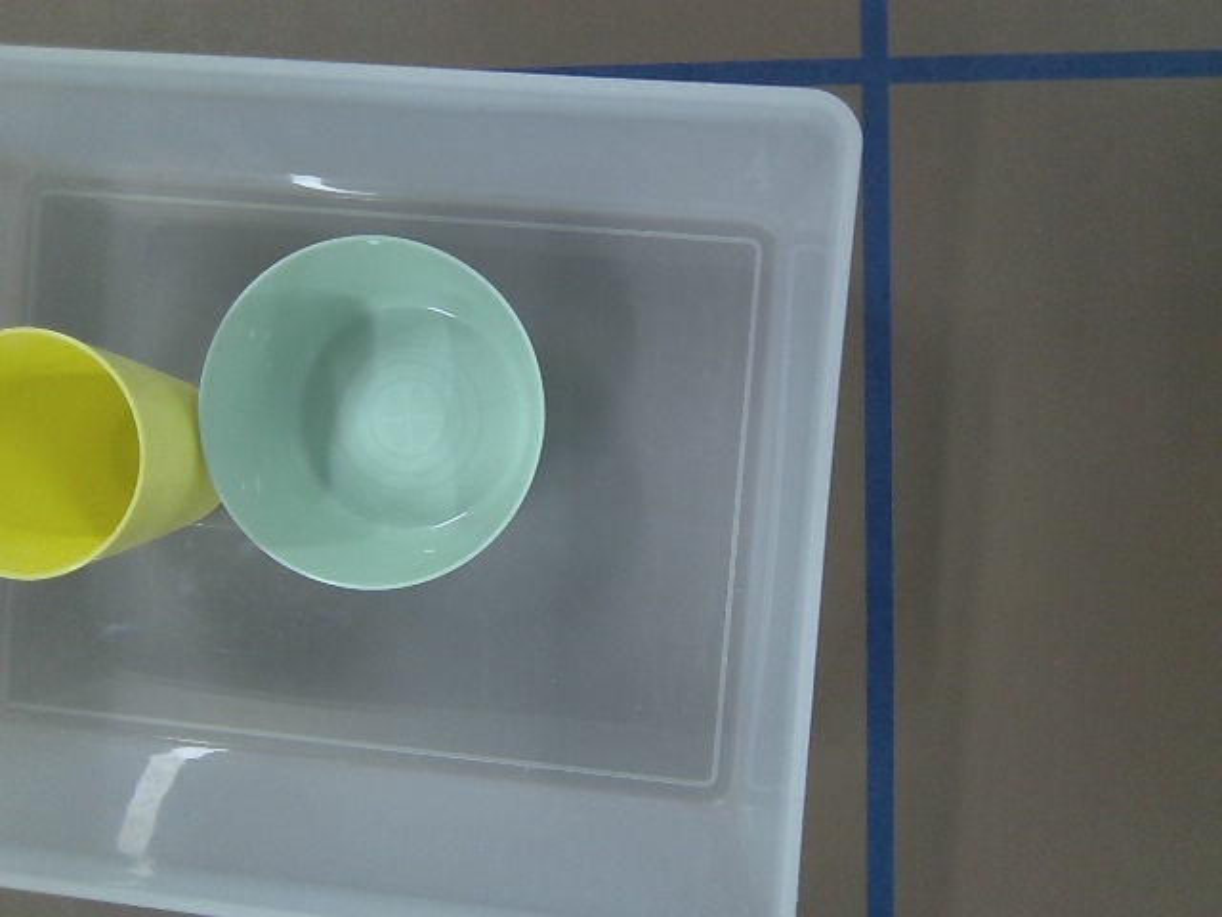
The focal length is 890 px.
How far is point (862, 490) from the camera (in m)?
0.333
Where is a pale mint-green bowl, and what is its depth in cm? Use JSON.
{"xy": [371, 390], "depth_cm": 34.4}
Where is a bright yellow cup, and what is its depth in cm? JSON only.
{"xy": [104, 472], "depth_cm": 32.6}
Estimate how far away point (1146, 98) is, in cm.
32.5
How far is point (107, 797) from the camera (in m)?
0.317
